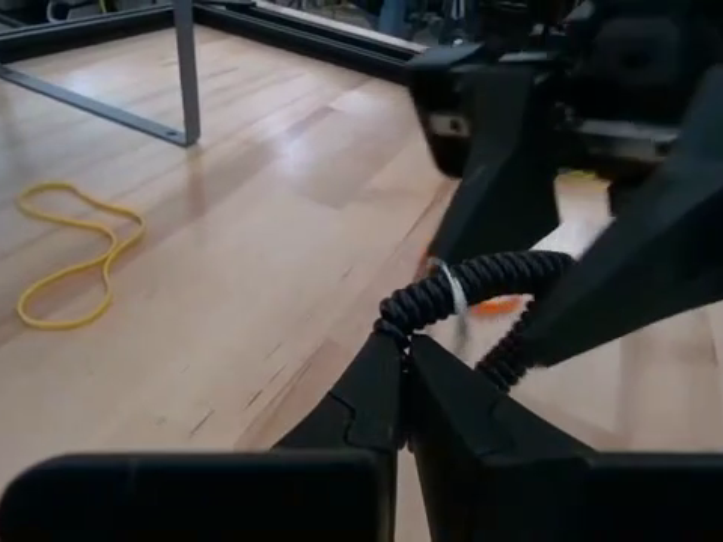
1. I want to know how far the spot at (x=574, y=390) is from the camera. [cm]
22.9 cm.
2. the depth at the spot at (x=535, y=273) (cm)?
11.0 cm.
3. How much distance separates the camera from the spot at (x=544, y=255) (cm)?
11.2 cm.
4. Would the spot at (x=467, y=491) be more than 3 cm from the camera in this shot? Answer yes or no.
Yes.
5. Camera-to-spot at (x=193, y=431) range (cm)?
18.3 cm.
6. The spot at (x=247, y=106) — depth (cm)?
42.9 cm.
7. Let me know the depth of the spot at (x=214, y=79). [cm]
46.5 cm.
